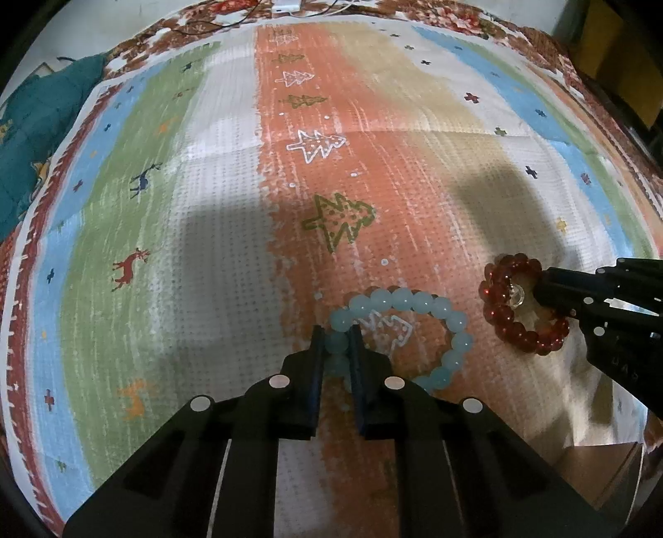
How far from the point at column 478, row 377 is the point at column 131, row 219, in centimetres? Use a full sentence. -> The point at column 131, row 219 and the point at column 478, row 377 are 24.9 cm apart.
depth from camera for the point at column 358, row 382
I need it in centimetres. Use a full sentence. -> The point at column 358, row 382 sits 8.0 cm from the camera.
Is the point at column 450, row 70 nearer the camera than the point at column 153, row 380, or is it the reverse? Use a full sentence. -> In the comparison between the point at column 450, row 70 and the point at column 153, row 380, the closer to the camera is the point at column 153, row 380.
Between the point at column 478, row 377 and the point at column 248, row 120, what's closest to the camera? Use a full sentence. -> Of the point at column 478, row 377 and the point at column 248, row 120, the one in front from the camera's view is the point at column 478, row 377.
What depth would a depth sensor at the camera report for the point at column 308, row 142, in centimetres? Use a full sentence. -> From the lens, the point at column 308, row 142 is about 16.9 cm away.
